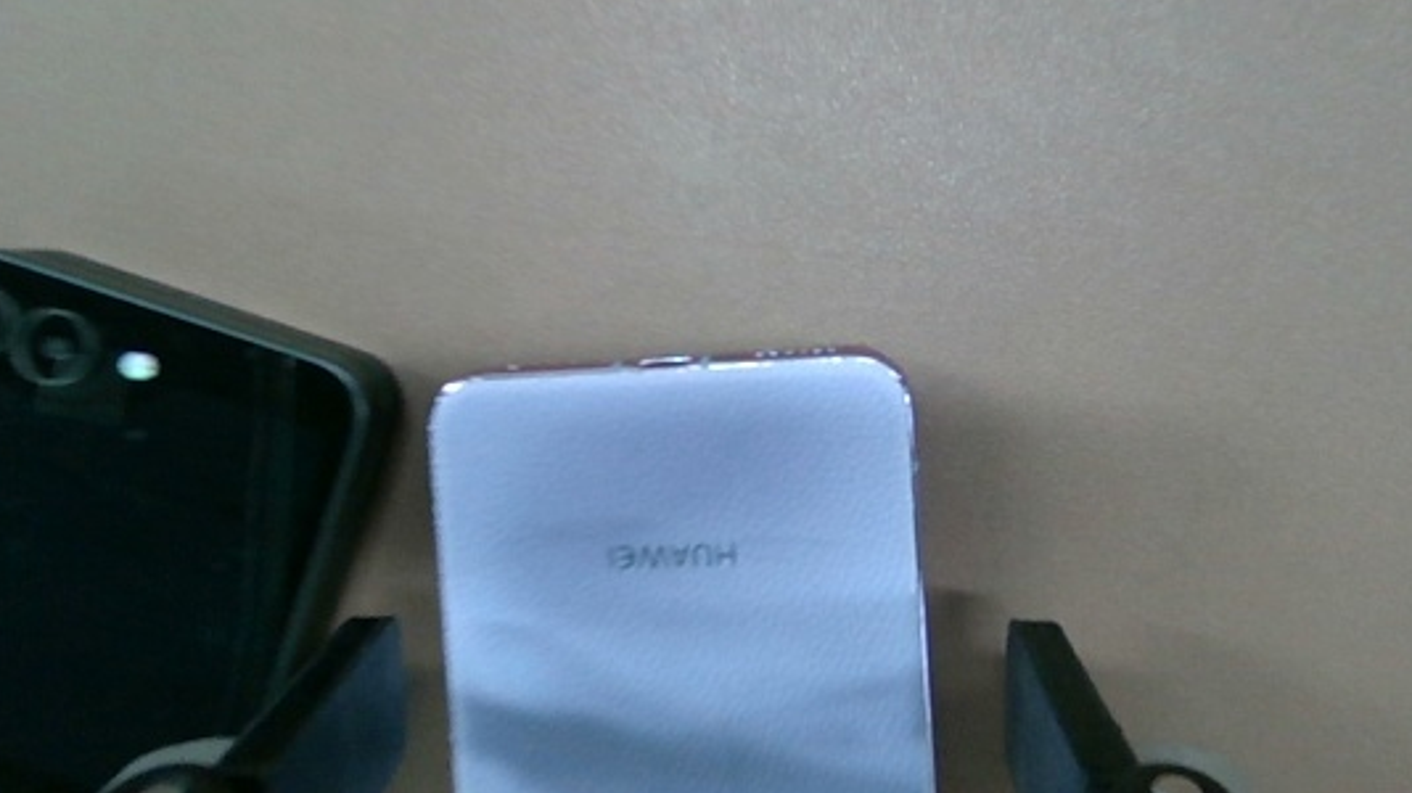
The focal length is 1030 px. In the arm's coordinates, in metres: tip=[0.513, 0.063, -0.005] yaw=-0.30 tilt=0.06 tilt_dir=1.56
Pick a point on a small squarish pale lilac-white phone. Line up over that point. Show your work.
Small squarish pale lilac-white phone: at (683, 617)
Going straight down, the gripper lands at: (705, 644)
Gap right in the picture ≈ -0.001 m
Gap up in the picture ≈ 0.012 m
Picture right, in the arm's axes = (cos(yaw), sin(yaw)) = (cos(-0.30), sin(-0.30)) = (0.955, -0.296)
Picture up, in the arm's axes = (-sin(yaw), cos(yaw)) = (0.296, 0.955)
Move = gap right × picture right + gap up × picture up = -0.001 × (0.955, -0.296) + 0.012 × (0.296, 0.955) = (0.003, 0.012) m
Goal = tip + move = (0.513, 0.063) + (0.003, 0.012) = (0.516, 0.075) m
Distance to move = √(0.003² + 0.012²) = 0.012 m
Lined up before moving (within 0.02 m)? 0.012 < 0.02, so yes
